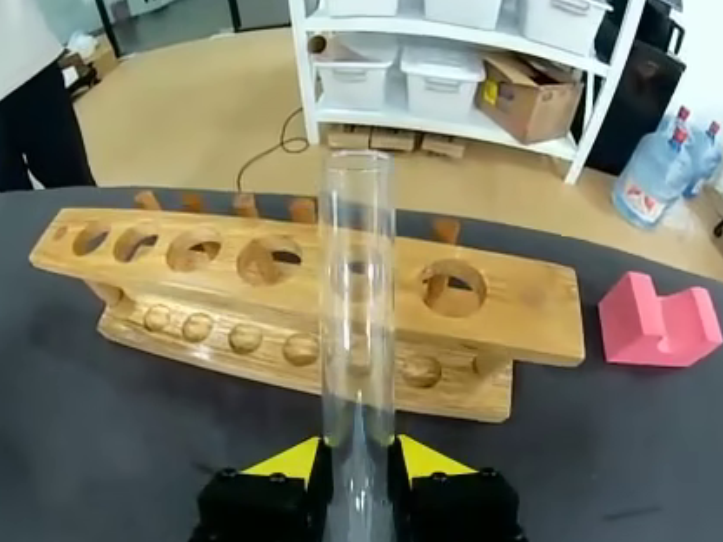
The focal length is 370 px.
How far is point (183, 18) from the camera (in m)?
2.258
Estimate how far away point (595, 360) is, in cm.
18.8
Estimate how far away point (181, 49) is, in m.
2.344
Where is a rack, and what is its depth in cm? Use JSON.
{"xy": [308, 23], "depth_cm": 97.2}
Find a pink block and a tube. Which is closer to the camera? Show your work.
Pink block: pixel (650, 329), depth ≈ 15.6 cm
Tube: pixel (353, 211), depth ≈ 9.3 cm
Comparison: 9.3 < 15.6
Answer: tube
